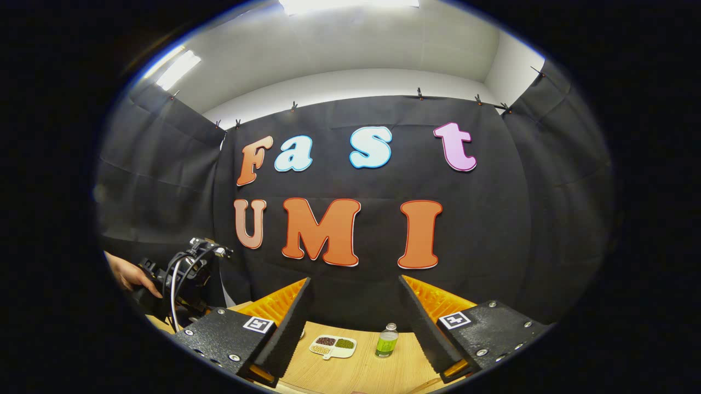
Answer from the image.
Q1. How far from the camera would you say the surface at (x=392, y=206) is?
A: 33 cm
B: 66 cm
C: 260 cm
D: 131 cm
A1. B

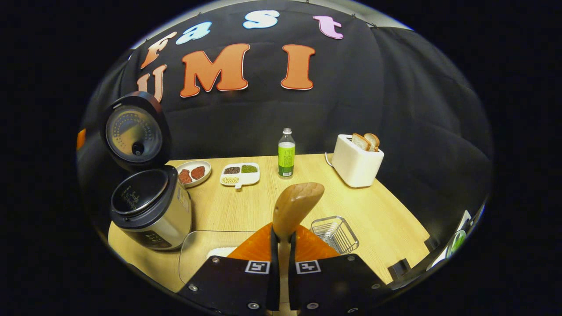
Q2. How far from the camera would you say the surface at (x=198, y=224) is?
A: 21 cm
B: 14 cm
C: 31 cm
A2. C

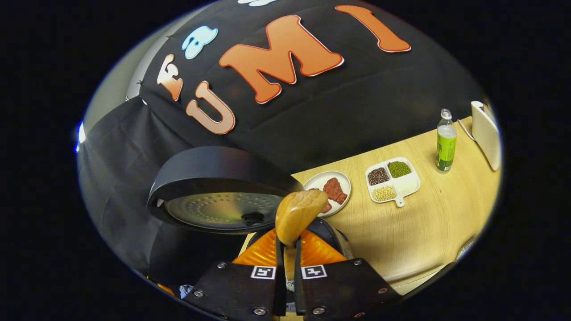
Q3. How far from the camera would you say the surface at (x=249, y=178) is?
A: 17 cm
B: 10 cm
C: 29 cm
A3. B

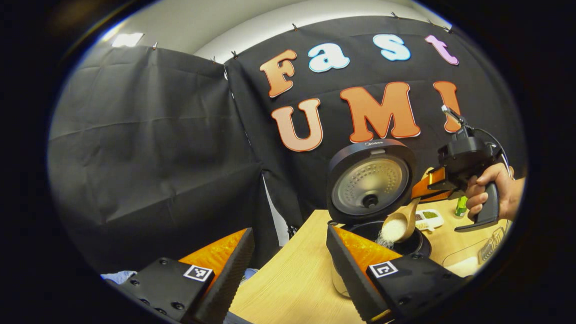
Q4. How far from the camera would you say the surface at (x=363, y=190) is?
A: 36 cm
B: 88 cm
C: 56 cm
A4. A

